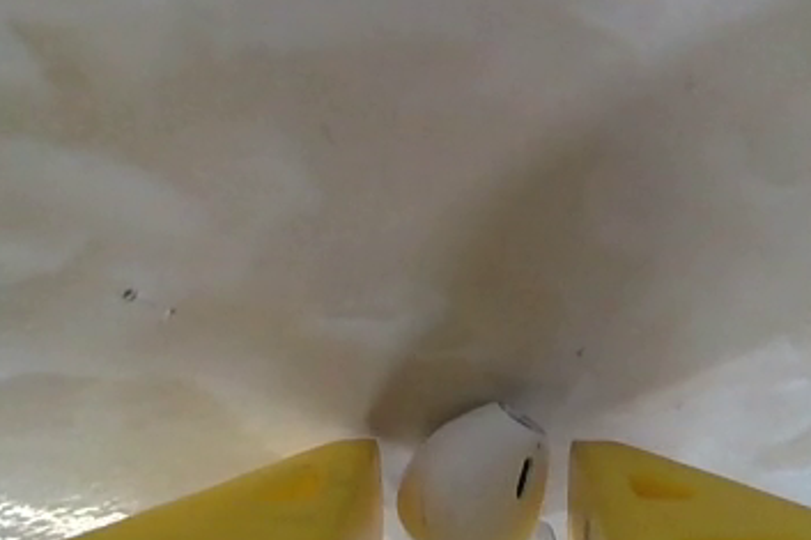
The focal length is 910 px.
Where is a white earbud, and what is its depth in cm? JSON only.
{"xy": [474, 483], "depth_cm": 8.6}
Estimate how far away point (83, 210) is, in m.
0.064
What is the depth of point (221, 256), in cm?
7.0
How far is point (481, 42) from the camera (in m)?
0.064
